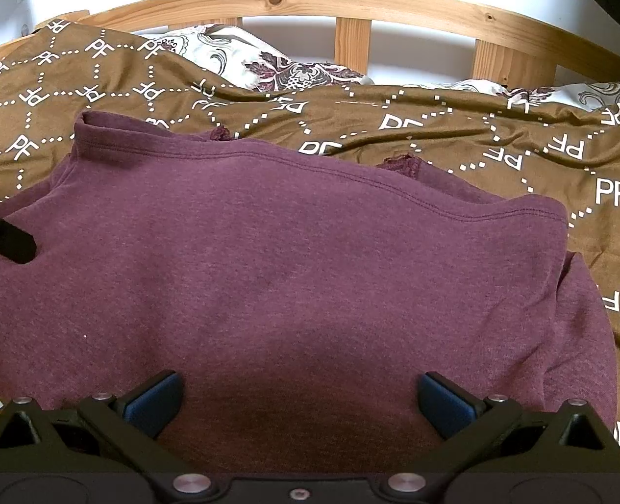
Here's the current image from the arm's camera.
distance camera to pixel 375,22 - 42.3 centimeters.
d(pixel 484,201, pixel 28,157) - 40.2 centimeters.
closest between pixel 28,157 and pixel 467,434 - Pixel 467,434.
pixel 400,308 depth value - 15.4 centimeters.
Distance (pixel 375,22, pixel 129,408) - 50.9 centimeters.
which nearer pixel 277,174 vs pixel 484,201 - Pixel 277,174.
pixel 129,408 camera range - 8.6 centimeters.
